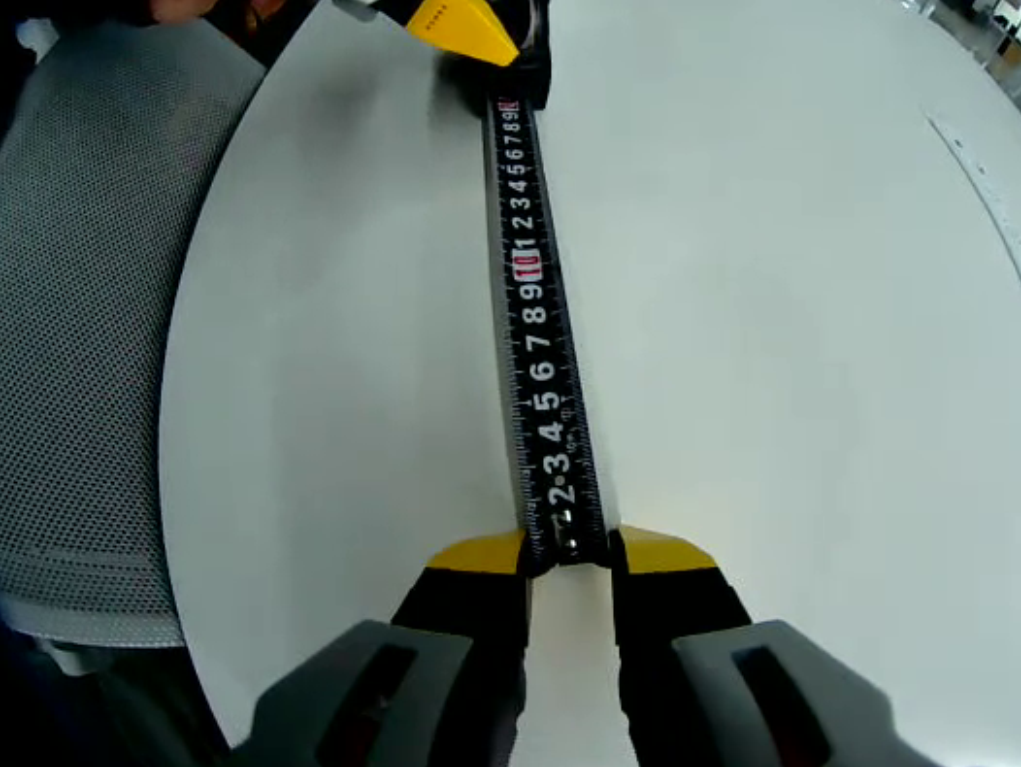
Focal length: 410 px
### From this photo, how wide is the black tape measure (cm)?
2.2 cm.

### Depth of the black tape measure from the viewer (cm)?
12.2 cm.

